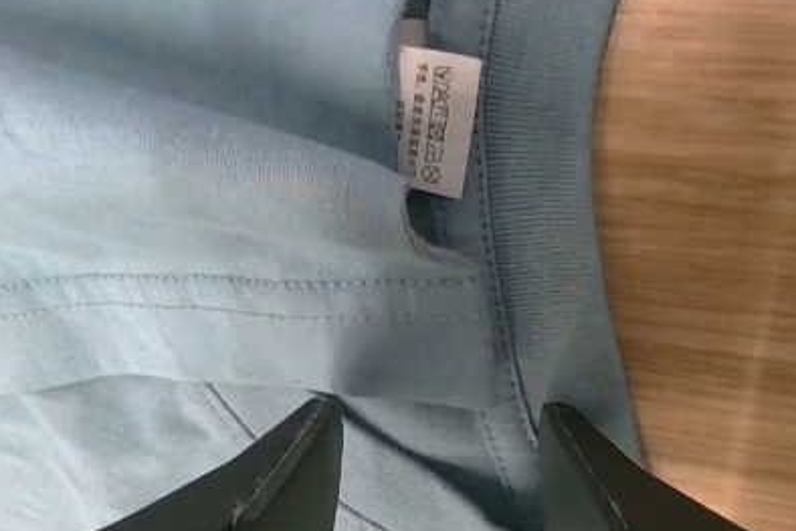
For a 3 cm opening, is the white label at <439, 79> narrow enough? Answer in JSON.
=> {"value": true}
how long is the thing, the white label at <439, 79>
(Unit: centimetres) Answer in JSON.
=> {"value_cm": 2.3}
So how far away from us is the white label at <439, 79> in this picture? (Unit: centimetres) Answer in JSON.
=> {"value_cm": 12.7}
